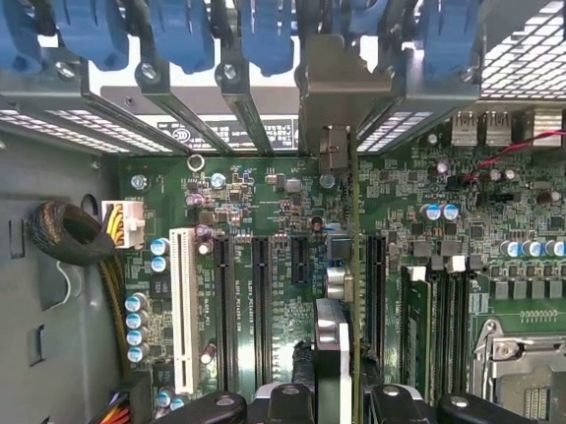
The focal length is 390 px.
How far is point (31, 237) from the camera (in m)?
0.145
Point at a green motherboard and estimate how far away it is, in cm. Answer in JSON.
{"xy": [256, 197], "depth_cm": 20.8}
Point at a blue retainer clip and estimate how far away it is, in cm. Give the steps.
Position in the image: (266, 34)
Opposite edges: (241, 38), (290, 37)
Span in pixels = sqrt((290 - 241)^2 + (38 - 37)^2) = 49 px
Real span ≈ 1.1 cm
Distance from the camera = focal length * real span / span in pixels = 390 * 1.1 / 49 = 8.8 cm
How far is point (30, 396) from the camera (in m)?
0.146
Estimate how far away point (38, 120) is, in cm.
12.2
